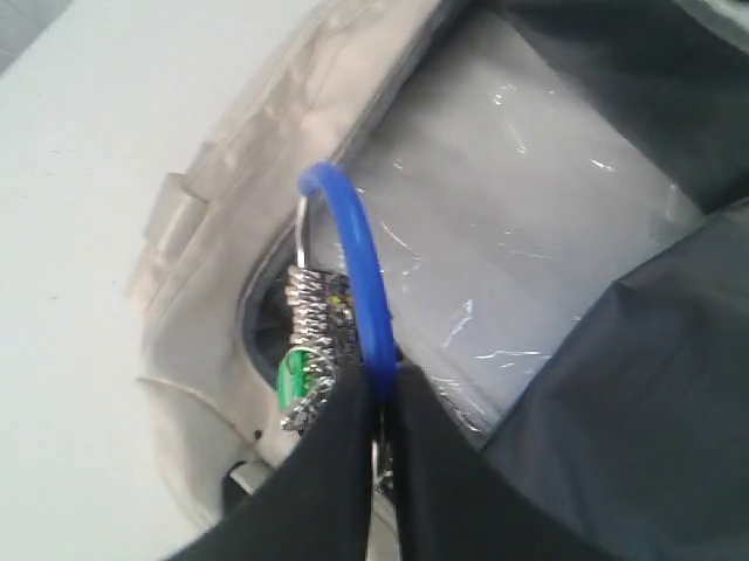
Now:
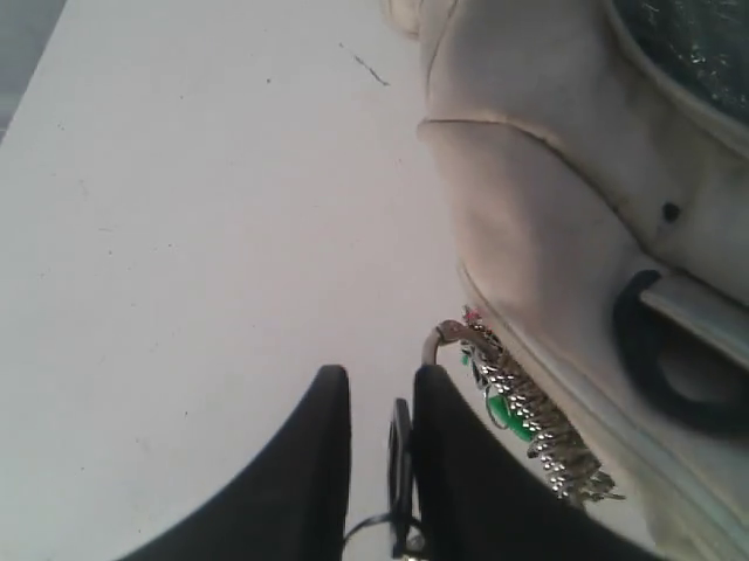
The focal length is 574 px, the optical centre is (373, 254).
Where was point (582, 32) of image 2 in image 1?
[222, 340]
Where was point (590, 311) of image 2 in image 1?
[207, 483]
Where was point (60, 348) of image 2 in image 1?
out of view
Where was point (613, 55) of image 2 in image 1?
[236, 352]
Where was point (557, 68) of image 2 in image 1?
[207, 358]
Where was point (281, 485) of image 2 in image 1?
on the gripper
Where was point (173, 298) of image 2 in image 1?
out of view
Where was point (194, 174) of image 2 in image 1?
out of view
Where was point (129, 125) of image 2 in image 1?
out of view
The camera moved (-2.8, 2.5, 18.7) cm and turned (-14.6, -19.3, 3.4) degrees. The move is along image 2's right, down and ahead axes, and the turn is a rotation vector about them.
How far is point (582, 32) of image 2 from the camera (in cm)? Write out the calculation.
Same point in image 1: (222, 340)
Lens distortion: small
Without the rotation = (222, 340) rotated by (14.6, 19.3, -3.4) degrees = (421, 194)
Shift in y = 194 - 32 = 162 px
Pixels from centre = 194 - 254 = -60 px
Depth = (focal length × move down - pixels from centre × move ahead) / shift = (574 × 2.5 - (-60) × 18.7) / 162 = (1435 - (-1122)) / 162 = 2557 / 162 = 15.8 cm
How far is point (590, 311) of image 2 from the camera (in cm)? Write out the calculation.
Same point in image 1: (207, 483)
Lens distortion: small
Without the rotation = (207, 483) rotated by (14.6, 19.3, -3.4) degrees = (418, 323)
Shift in x = 418 - 590 = -172 px
Pixels from centre = 418 - 373 = 45 px
Depth = (focal length × move right - pixels from centre × move ahead) / shift = (574 × (-2.8) - 45 × 18.7) / (-172) = (-1607.2 - 841.5) / (-172) = -2448.7 / (-172) = 14.2 cm
